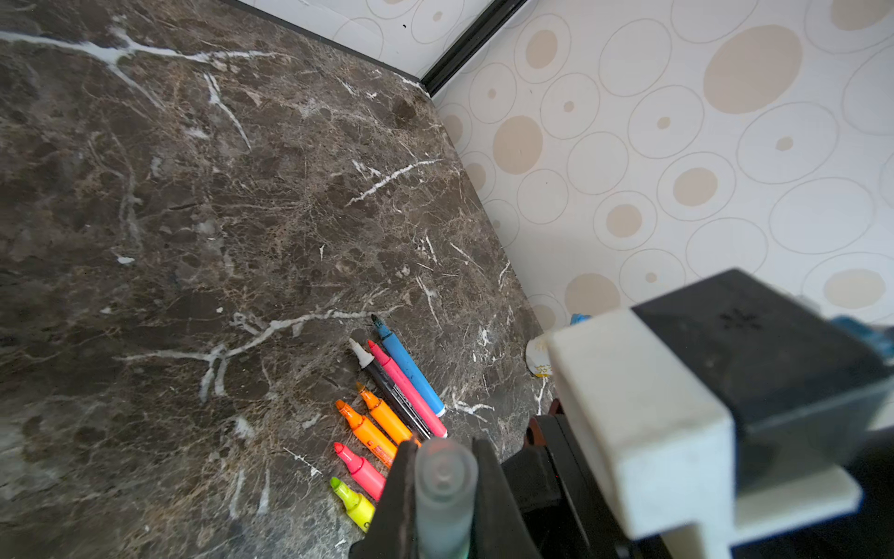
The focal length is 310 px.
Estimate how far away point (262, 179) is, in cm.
28.2
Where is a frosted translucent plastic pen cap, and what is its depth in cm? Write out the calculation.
Position in the image: (445, 460)
Edge pixels: (416, 498), (474, 498)
Apparent size = 474 - 416 = 58 px
Actual size ≈ 1.3 cm
Depth = focal length * actual size / apparent size = 310 * 1.3 / 58 = 6.9 cm
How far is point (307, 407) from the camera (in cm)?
24.1
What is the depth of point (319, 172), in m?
0.336
